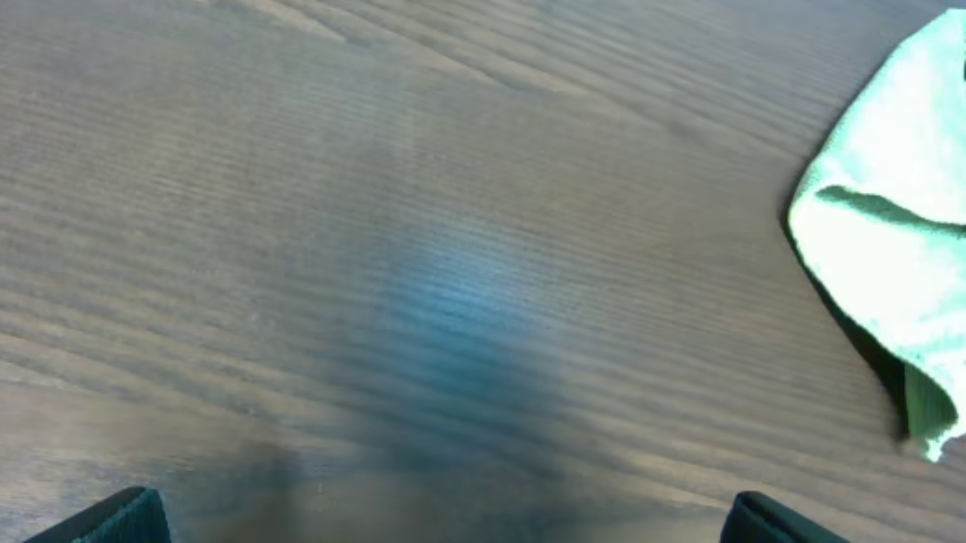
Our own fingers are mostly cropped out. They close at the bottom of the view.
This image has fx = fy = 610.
Q1. If the gripper moves 10 cm in the direction it points, is it still short of the cloth @ <937, 268>, or not? Answer yes or no.
A1. yes

Q2. Is the cloth @ <937, 268> sitting left or right of the fingertips?
A2. right

